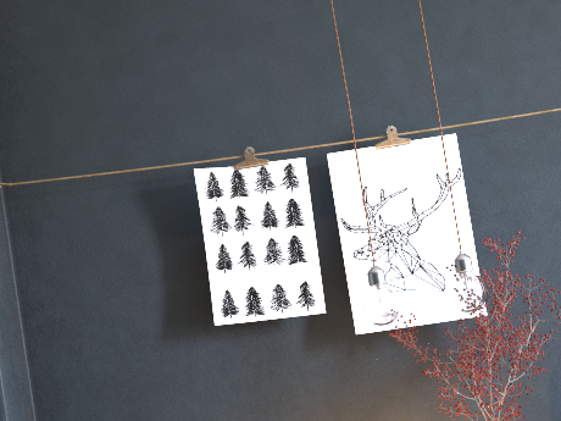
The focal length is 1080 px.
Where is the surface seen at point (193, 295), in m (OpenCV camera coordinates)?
(-0.32, 0.31, 3.90)

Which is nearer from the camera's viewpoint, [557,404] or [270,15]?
[557,404]

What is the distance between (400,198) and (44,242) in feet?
4.27

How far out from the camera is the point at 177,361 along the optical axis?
3870 millimetres

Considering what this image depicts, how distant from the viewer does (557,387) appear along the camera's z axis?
3.78 m

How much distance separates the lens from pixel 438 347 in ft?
12.5

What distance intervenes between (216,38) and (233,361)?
118 centimetres

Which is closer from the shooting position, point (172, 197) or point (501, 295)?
point (501, 295)

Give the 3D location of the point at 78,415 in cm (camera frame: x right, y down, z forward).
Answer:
(-73, 74, 387)

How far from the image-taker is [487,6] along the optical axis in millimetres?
3972

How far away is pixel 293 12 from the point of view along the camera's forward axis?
401 centimetres

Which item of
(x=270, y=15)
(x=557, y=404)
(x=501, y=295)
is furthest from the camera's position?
(x=270, y=15)

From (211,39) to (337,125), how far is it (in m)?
0.56

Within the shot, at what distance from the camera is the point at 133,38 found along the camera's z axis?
404cm

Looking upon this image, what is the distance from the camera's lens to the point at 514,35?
395 cm

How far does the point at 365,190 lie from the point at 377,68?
0.47 metres

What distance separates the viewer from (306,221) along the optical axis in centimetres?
381

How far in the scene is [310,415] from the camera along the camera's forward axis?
382 centimetres

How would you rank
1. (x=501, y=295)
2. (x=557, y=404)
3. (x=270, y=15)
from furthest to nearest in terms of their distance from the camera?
(x=270, y=15), (x=557, y=404), (x=501, y=295)

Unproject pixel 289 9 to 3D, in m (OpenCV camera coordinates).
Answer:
(0.03, -0.73, 4.02)

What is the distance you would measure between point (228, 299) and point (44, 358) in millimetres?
724

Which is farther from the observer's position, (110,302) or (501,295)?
(110,302)

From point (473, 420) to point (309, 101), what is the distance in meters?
1.28
